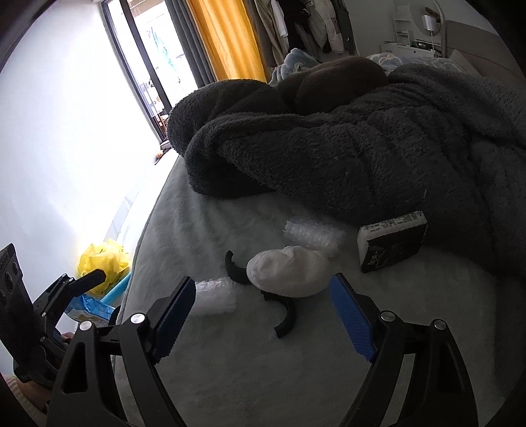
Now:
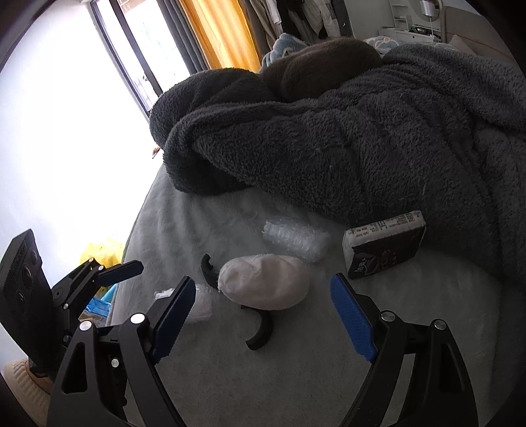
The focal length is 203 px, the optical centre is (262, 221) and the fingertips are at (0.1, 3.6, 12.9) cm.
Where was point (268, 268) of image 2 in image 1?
[299, 257]
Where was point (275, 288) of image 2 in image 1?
[305, 275]
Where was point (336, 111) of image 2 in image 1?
[349, 125]
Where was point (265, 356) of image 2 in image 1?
[290, 343]
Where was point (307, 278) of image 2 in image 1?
[329, 268]
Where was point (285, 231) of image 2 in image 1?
[306, 229]
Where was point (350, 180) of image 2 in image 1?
[362, 185]
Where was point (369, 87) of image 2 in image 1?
[377, 104]
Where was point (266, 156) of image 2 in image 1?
[289, 162]
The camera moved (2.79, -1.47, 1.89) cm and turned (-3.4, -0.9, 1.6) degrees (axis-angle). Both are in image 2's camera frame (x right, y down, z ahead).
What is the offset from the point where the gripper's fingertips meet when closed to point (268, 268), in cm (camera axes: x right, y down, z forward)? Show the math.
Same point in image 1: (299, 257)
Lens distortion: small
With the camera's turn undone = (299, 257) rotated by (3.4, 0.9, -1.6) degrees = (303, 244)
Disparity in x = 303 − 268 = 35 px
Pixels from centre = 303 − 262 = 41 px
Depth = (focal length × move right − pixels from centre × move ahead) ÷ disparity = (203 × 2.79 − 41 × 1.89) ÷ 35 = (566.37 − 77.49) ÷ 35 = 488.88 ÷ 35 = 14.0 cm
Right of the camera = (x − centre x) × depth ÷ focal length = (268 − 262) × 14.0 ÷ 203 = 0.4 cm
Down from the camera = (y − centre y) × depth ÷ focal length = (268 − 221) × 14.0 ÷ 203 = 3.2 cm
From the fingertips = (right, down, depth) − fingertips = (0.4, 3.2, 14.0) − (0.1, 3.6, 12.9) = (0.3, -0.4, 1.1) cm
Between the fingers? maybe
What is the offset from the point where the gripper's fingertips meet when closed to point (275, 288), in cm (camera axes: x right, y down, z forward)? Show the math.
Same point in image 1: (305, 275)
Lens distortion: small
With the camera's turn undone = (305, 275) rotated by (3.4, 0.9, -1.6) degrees = (309, 261)
Disparity in x = 309 − 275 = 34 px
Pixels from centre = 309 − 262 = 47 px
Depth = (focal length × move right − pixels from centre × move ahead) ÷ disparity = (203 × 2.79 − 47 × 1.89) ÷ 34 = (566.37 − 88.83) ÷ 34 = 477.54 ÷ 34 = 14.0 cm
Right of the camera ≈ 0.9 cm
Down from the camera ≈ 4.9 cm
From the fingertips = (right, down, depth) − fingertips = (0.9, 4.9, 14.0) − (0.1, 3.6, 12.9) = (0.8, 1.3, 1.1) cm
Between the fingers? maybe
